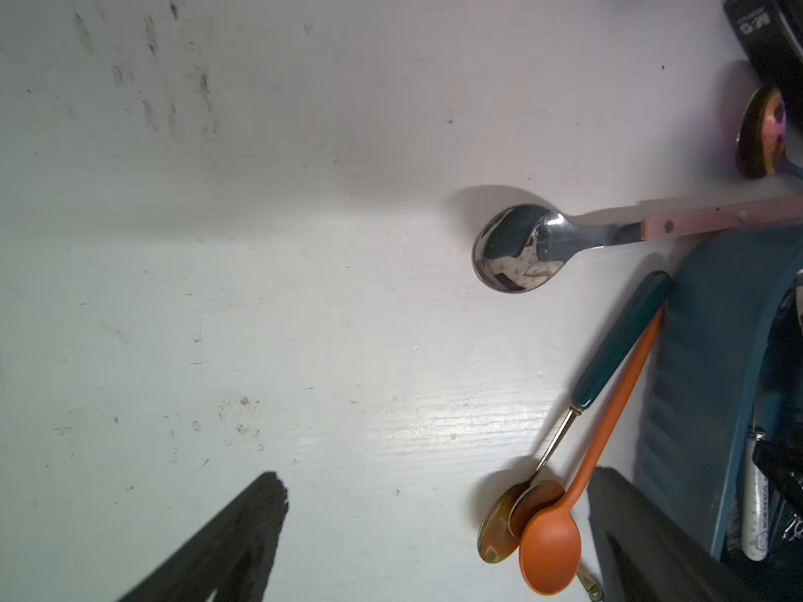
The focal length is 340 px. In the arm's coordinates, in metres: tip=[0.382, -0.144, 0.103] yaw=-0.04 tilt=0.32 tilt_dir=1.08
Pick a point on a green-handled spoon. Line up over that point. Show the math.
Green-handled spoon: at (498, 543)
Where the gripper would land: (418, 360)
Error right in the image: about 0.046 m
Error up in the image: about -0.111 m
Image right, in the arm's axes = (cos(yaw), sin(yaw)) = (cos(-0.04), sin(-0.04)) = (0.999, -0.040)
Image up, in the arm's axes = (-sin(yaw), cos(yaw)) = (0.040, 0.999)
Move = error right * image right + error up * image up = 0.046 * (0.999, -0.040) + (-0.111) * (0.040, 0.999) = (0.042, -0.113) m
Target = tip + move = (0.382, -0.144) + (0.042, -0.113) = (0.424, -0.257) m
Distance to move = sqrt(0.042^2 + (-0.113)^2) = 0.121 m
Lined up before moving (within 0.02 m)? 0.121 >= 0.02, so no
